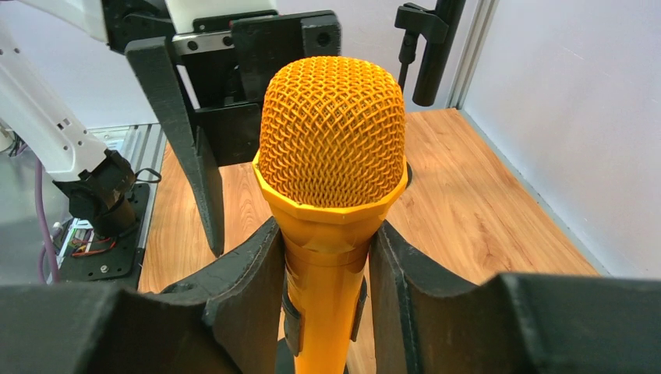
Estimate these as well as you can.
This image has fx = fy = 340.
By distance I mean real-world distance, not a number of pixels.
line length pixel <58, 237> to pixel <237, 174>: 31 cm
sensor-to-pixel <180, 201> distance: 62 cm
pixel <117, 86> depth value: 70 cm
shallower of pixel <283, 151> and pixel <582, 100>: Pixel <283, 151>
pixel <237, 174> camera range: 67 cm
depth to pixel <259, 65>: 20 cm
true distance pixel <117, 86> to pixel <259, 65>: 66 cm
